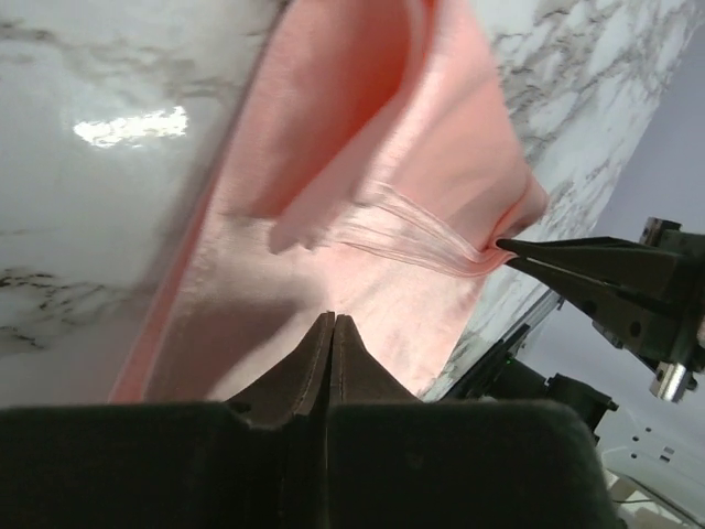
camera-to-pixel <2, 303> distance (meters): 0.08
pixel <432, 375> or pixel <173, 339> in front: pixel <173, 339>
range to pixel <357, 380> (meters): 0.09
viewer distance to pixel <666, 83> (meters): 0.55
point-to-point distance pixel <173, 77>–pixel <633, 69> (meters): 0.43
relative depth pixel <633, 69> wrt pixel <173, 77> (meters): 0.29
